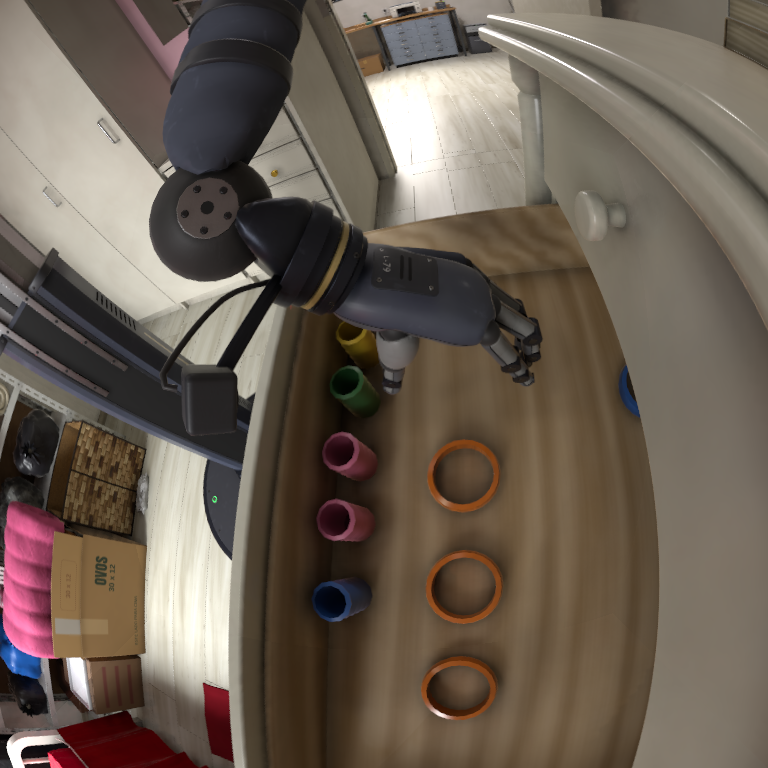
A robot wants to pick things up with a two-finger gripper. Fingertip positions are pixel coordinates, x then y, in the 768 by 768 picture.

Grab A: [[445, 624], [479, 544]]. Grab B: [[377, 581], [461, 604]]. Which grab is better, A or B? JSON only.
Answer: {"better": "A", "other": "slips"}

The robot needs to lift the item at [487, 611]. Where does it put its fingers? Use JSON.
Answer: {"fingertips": [[425, 566], [505, 604]]}

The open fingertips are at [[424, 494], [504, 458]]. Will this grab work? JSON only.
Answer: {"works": true}

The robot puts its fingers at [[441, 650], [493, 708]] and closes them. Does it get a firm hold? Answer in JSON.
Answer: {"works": true}

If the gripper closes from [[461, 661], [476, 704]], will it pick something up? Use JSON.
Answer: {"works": false, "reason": "too_narrow"}

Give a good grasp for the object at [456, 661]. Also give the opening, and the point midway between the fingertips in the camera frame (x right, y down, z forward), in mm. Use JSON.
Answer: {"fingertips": [[416, 677], [504, 691]], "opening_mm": 90, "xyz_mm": [75, 295, 233]}

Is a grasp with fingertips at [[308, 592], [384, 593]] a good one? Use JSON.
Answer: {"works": false, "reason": "blocked"}

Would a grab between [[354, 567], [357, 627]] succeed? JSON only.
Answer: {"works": true}

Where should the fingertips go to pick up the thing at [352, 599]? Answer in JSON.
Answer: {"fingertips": [[350, 628], [352, 567]]}

